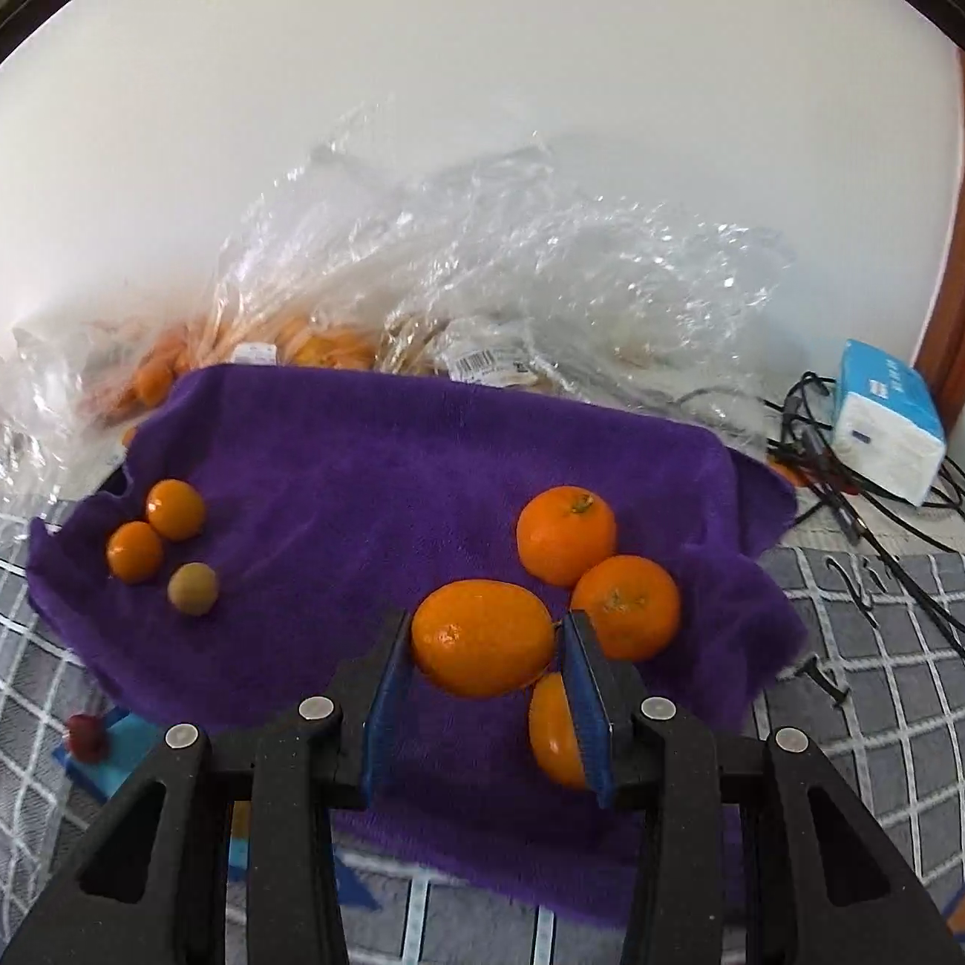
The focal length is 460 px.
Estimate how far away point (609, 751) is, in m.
0.070
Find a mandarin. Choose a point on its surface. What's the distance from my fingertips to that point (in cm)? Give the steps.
Where the fingertips would meet: pixel (489, 632), depth ≈ 12.9 cm
Mandarin: pixel (482, 637), depth ≈ 10.5 cm
Ahead = object depth − fingertip depth = 10.5 − 12.9 = -2.4 cm
Right of the fingertips ≈ -0.2 cm
Down from the fingertips ≈ -0.6 cm
Total distance = √(ahead² + right² + down²) = √((-2.4)² + (-0.2)² + (-0.6)²) = 2.5 cm
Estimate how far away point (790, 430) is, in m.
0.277
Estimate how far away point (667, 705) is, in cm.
7.7
